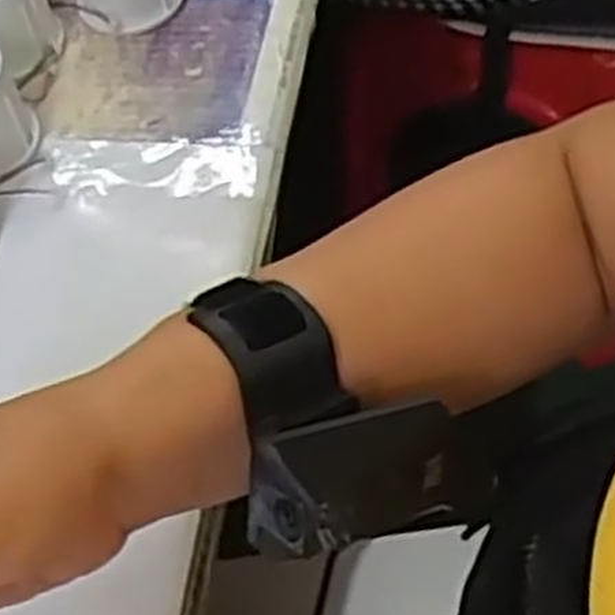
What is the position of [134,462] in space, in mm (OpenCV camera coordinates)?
(-49, 43, 298)

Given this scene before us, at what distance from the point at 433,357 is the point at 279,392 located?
6.2 cm

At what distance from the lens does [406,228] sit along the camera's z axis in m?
0.370

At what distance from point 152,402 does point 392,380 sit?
3.54 inches

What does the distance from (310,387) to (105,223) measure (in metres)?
0.186

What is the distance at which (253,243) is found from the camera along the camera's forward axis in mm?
475

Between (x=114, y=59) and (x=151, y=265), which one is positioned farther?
(x=114, y=59)

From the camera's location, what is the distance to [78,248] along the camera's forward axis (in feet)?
1.564

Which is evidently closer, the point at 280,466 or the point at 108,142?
the point at 280,466

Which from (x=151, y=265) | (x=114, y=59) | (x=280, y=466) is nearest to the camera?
(x=280, y=466)

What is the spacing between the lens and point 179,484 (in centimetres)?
31.6

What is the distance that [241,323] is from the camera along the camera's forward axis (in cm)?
32.5

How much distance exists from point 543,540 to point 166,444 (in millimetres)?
186

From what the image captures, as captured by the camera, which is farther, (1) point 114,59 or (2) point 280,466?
(1) point 114,59

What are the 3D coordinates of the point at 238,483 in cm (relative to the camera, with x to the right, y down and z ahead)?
(-2.2, 5.4, 33.2)

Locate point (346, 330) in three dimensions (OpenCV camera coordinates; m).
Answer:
(0.012, 0.007, 0.344)

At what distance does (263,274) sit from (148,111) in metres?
0.200

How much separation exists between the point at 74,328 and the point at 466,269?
0.618ft

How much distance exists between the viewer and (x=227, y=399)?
1.029 feet

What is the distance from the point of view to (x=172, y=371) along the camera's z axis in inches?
12.17

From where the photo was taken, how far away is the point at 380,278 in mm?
354

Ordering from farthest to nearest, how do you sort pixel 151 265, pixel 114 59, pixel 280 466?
1. pixel 114 59
2. pixel 151 265
3. pixel 280 466

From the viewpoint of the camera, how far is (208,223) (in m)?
0.480
